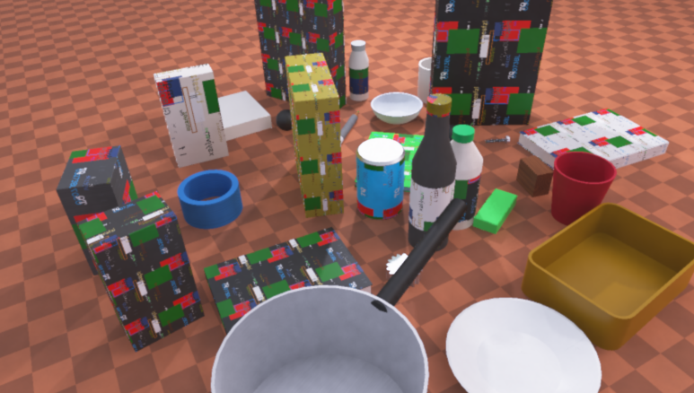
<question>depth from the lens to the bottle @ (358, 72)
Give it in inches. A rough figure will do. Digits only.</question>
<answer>45</answer>
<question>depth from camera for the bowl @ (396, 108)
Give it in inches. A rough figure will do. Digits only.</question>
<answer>44</answer>
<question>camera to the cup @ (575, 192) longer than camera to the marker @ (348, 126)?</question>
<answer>no</answer>
